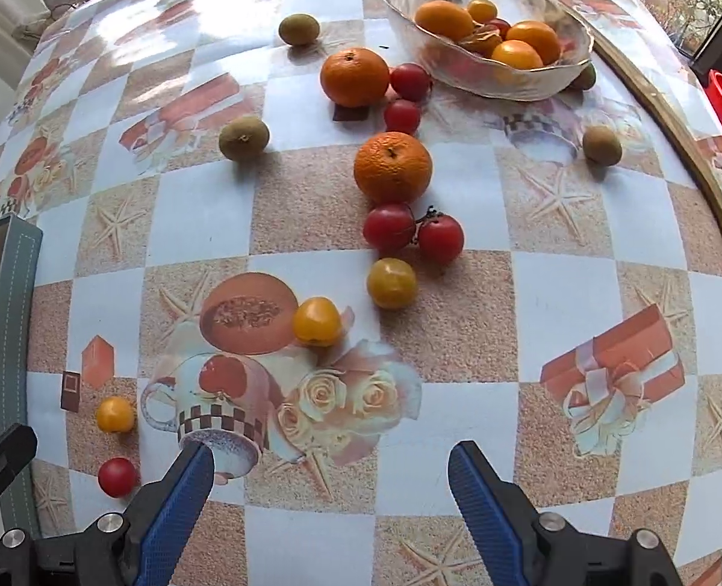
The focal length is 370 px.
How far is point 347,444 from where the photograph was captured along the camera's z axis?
158 mm

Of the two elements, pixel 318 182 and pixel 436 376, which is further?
pixel 318 182

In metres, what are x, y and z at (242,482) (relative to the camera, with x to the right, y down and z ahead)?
(-0.057, 0.091, 0.157)

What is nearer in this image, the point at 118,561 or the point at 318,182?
the point at 118,561

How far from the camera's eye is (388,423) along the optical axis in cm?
15.9

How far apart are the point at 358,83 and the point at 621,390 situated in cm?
20.9

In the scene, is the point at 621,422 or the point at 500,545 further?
the point at 621,422

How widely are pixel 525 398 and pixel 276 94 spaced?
0.22 m

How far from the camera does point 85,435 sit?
0.549ft

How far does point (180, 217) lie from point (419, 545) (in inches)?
8.51

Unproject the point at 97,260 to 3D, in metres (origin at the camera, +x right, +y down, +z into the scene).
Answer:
(-0.165, -0.027, 0.192)

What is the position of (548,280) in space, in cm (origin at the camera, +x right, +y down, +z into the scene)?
(9.4, -0.9, 17.0)

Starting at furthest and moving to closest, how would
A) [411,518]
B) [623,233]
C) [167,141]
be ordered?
[167,141], [623,233], [411,518]

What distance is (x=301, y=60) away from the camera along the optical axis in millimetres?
214

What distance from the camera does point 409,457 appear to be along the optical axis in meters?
0.15

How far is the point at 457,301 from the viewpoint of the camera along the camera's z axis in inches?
6.71

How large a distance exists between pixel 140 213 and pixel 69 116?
0.18m

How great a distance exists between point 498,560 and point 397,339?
11.2cm

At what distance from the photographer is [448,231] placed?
0.16 meters

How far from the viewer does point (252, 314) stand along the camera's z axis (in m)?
0.18

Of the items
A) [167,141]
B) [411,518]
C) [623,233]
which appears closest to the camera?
[411,518]

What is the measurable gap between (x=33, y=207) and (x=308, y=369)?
27.5 cm

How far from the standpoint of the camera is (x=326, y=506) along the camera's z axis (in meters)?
0.15
